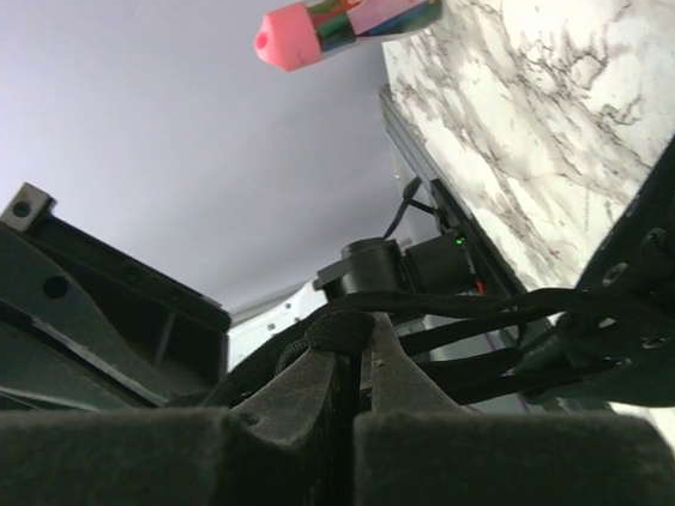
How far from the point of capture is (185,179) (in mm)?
719

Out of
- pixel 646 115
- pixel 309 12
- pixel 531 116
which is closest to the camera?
pixel 646 115

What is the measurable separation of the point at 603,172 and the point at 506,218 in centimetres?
15.6

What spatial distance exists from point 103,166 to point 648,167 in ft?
2.10

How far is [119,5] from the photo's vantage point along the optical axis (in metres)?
0.56

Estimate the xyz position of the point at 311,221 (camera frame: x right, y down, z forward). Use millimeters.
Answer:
(-39, -50, 819)

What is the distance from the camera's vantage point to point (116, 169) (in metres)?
0.69

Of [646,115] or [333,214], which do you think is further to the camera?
[333,214]

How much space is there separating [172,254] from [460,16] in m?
0.59

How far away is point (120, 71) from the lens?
1.988 feet

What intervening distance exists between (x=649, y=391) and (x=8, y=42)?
0.65 metres

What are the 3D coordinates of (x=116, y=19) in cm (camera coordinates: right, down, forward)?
(-23.2, -24.7, 56.7)

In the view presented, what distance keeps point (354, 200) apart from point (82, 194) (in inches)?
14.67

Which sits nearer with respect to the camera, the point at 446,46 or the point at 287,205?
the point at 446,46

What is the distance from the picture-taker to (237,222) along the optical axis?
787 mm

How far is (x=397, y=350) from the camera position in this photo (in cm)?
10.3

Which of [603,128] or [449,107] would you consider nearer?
[603,128]

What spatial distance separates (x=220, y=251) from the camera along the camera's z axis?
81.8 cm

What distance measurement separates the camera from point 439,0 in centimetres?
36.4

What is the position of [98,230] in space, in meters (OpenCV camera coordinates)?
(-0.326, -0.031, 0.744)

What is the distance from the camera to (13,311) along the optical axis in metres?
0.18

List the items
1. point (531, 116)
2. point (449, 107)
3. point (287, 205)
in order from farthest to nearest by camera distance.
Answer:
point (287, 205) → point (449, 107) → point (531, 116)

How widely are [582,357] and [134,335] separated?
0.532 ft
